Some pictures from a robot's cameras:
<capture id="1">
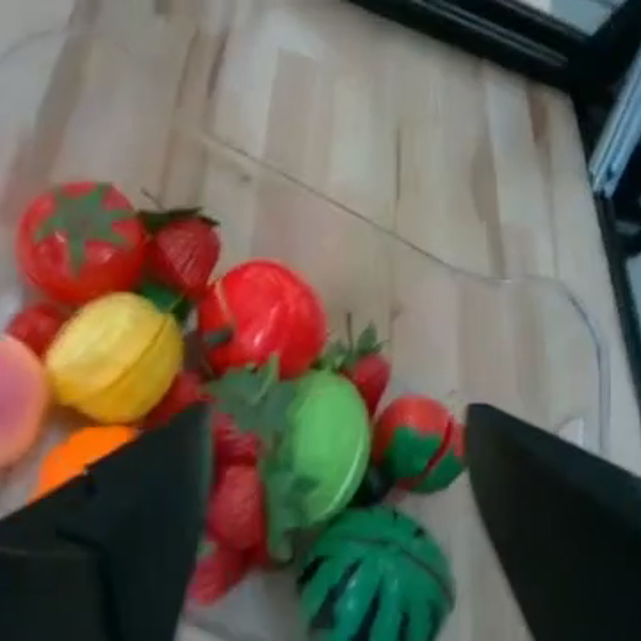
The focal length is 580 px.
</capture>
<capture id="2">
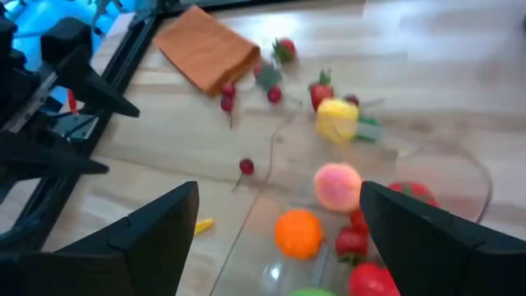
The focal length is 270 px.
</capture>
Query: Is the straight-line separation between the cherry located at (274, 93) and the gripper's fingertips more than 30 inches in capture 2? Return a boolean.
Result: False
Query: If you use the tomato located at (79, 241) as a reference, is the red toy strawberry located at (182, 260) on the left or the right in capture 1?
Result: Right
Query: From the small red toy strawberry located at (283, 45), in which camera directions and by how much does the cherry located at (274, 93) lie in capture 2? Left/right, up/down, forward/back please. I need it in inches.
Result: 0.6 inches to the left; 3.0 inches down; 0.6 inches back
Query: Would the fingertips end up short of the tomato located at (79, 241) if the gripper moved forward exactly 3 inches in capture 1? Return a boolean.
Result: True
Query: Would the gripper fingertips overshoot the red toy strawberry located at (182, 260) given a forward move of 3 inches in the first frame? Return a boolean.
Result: False
